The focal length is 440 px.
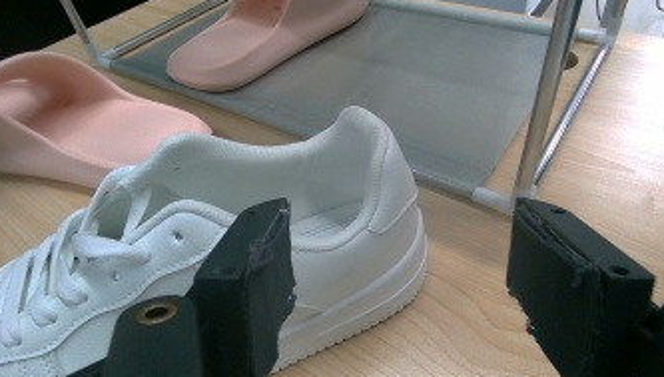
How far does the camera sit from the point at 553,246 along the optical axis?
79mm

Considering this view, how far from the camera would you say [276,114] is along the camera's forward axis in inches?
15.41

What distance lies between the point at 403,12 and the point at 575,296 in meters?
0.488

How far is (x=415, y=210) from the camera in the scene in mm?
213

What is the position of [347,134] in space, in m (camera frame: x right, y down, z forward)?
(0.008, -0.027, 0.220)

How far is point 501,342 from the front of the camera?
0.217 metres

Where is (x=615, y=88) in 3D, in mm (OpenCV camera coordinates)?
(244, -86, 357)

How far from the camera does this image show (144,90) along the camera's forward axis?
461 mm

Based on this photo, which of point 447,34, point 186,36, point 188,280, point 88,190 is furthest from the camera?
point 186,36

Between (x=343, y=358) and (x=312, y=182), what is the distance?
9.6 cm

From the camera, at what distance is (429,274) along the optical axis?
0.830 ft

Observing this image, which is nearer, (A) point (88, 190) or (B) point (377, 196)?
(B) point (377, 196)

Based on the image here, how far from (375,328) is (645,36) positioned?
1.325ft

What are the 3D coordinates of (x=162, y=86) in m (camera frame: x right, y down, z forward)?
(-0.171, -0.103, 0.458)

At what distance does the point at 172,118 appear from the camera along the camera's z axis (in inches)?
14.60

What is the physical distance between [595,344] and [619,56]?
422 mm

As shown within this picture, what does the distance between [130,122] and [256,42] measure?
5.53 inches

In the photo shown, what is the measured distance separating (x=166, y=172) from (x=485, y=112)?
0.843 feet

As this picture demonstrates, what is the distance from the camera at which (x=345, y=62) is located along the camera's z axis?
0.441 meters

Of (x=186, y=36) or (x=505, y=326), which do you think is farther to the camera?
(x=186, y=36)

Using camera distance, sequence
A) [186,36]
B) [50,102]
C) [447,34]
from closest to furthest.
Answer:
[50,102], [447,34], [186,36]

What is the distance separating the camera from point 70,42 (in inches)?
22.55

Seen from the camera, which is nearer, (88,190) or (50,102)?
(88,190)
